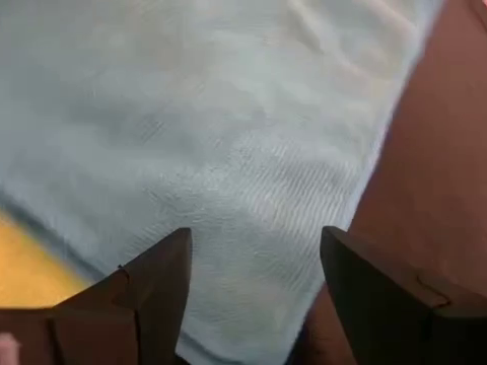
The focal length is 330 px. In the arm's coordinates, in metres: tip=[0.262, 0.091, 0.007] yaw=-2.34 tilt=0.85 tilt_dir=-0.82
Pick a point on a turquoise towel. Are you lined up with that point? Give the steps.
Turquoise towel: pixel (201, 132)
Spot straight below the gripper: (249, 251)
Offset right in the picture ≈ -0.019 m
Offset up in the picture ≈ 0.048 m
Picture right, in the arm's axes = (cos(yaw), sin(yaw)) = (cos(-2.34), sin(-2.34)) = (-0.696, -0.718)
Picture up, in the arm's axes = (-sin(yaw), cos(yaw)) = (0.718, -0.696)
Move = offset right × picture right + offset up × picture up = -0.019 × (-0.696, -0.718) + 0.048 × (0.718, -0.696) = (0.048, -0.020) m
Target = tip + move = (0.262, 0.091) + (0.048, -0.020) = (0.310, 0.071) m
Distance to move = √(0.048² + (-0.020)²) = 0.052 m
Lined up (within 0.02 m)? 0.052 ≥ 0.02, so no
